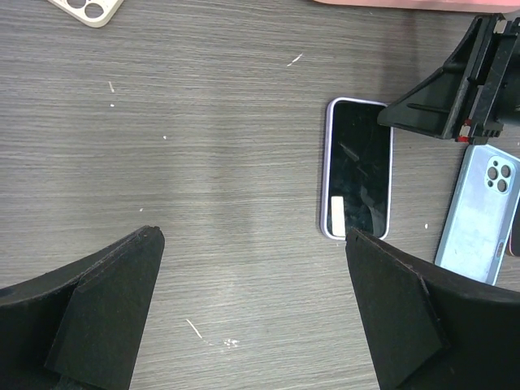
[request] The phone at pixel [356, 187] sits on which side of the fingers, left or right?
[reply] right
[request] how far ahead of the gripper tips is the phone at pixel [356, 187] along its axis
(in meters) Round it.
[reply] 0.14 m
